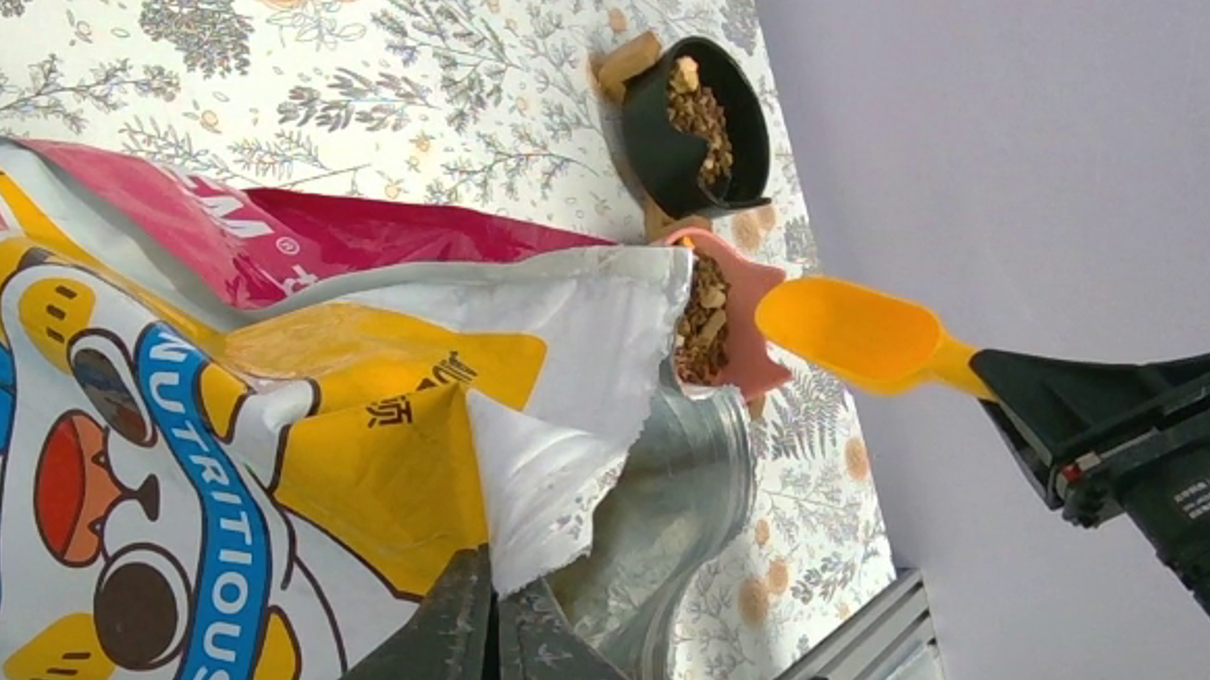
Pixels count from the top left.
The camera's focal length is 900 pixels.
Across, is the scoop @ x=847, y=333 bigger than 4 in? no
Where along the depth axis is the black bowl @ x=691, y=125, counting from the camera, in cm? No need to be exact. 64 cm
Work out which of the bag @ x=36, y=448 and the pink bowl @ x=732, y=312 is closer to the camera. the bag
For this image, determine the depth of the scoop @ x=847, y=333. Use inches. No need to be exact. 22 in
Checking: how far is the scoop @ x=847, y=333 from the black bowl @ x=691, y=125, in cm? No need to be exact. 20 cm
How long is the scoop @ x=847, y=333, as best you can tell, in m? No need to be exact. 0.14 m
